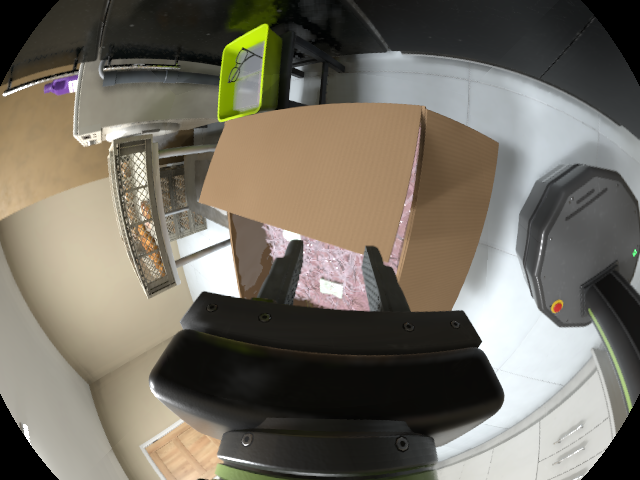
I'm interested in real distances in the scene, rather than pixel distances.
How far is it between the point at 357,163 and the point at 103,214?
2832 millimetres

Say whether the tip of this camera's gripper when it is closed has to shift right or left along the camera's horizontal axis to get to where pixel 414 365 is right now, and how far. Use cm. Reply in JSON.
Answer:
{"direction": "right", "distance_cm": 1.8}

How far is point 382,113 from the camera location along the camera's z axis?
0.27m

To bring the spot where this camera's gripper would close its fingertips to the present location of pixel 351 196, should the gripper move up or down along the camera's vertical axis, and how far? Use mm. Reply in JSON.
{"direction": "up", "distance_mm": 70}

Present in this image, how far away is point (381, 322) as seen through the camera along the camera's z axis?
6.9cm

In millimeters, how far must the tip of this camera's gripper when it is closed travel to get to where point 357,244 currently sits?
116

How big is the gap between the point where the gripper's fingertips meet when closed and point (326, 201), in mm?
152

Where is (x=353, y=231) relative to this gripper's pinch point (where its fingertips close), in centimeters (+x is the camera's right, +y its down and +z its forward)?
(3.3, -2.2, 11.4)

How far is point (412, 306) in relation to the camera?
39.9 centimetres

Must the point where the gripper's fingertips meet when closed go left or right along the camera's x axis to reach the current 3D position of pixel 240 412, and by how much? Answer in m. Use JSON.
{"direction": "left", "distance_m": 0.029}

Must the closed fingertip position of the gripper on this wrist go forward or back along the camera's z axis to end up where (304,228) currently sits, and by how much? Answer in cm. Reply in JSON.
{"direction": "forward", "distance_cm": 15.1}

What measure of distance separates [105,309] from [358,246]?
3.32m

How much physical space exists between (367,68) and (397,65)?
0.425 ft

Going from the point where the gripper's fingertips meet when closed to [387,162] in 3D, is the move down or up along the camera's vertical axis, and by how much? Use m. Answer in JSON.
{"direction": "up", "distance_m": 0.114}

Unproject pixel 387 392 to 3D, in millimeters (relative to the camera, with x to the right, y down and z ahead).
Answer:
(18, 40, 44)

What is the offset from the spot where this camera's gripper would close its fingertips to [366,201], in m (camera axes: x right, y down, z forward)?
(0.050, -0.061, 0.109)

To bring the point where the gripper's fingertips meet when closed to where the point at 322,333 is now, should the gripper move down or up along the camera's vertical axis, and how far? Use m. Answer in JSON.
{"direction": "down", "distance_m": 0.019}

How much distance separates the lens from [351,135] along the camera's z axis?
0.956 ft

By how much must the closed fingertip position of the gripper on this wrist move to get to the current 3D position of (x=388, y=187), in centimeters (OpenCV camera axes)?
(7.8, -7.8, 9.6)

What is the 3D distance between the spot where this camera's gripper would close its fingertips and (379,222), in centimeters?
12.2
